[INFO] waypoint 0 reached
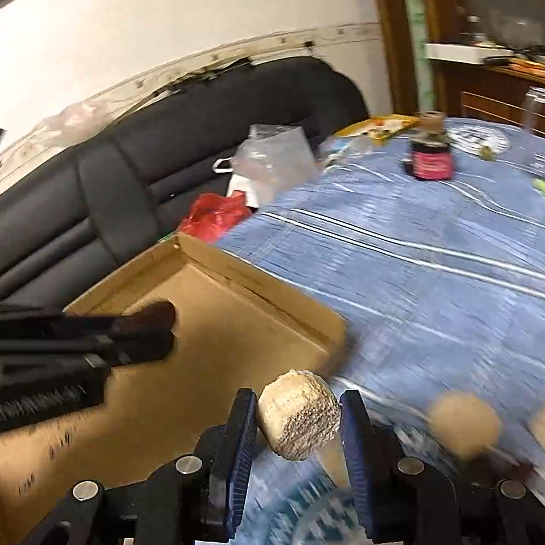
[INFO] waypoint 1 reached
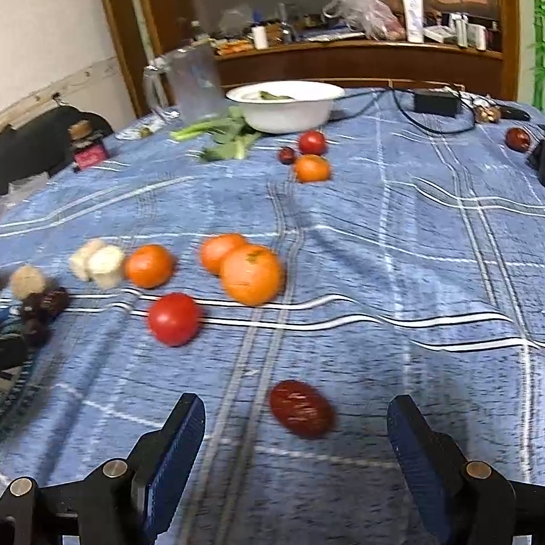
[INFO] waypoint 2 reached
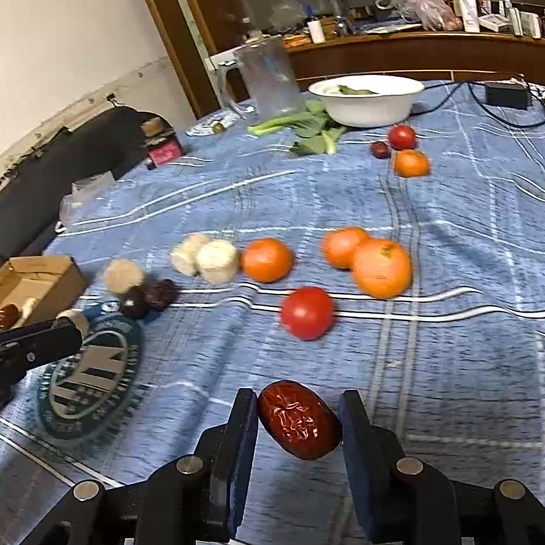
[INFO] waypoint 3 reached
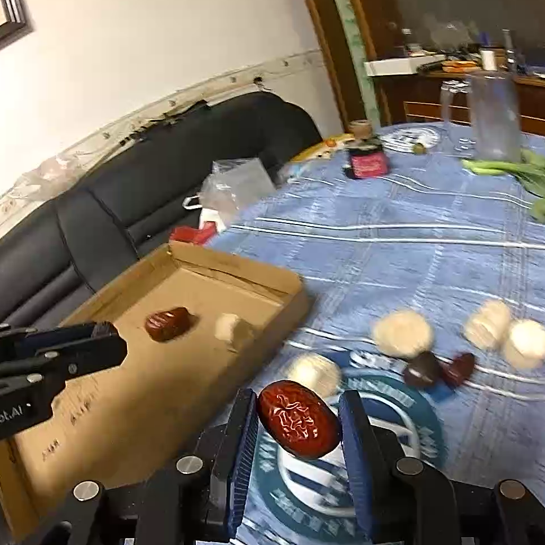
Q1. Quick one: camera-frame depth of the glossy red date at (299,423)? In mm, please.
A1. Approx. 108 millimetres

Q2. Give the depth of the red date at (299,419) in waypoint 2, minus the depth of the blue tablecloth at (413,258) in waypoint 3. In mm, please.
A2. -211 millimetres

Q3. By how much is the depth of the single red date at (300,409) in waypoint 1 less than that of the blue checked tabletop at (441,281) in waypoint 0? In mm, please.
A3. 131 millimetres

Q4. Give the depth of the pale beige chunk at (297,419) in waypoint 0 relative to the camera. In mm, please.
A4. Approx. 113 millimetres

